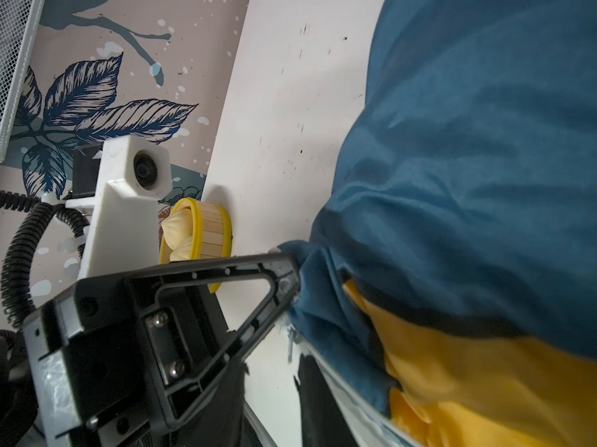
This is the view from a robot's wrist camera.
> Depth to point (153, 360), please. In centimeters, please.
10.5 centimeters
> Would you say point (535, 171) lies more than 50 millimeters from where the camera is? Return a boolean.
true
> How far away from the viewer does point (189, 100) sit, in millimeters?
584 millimeters
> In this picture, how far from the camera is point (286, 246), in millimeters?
115 millimeters
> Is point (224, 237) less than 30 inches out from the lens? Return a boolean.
true
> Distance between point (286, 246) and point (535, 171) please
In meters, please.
0.079 meters
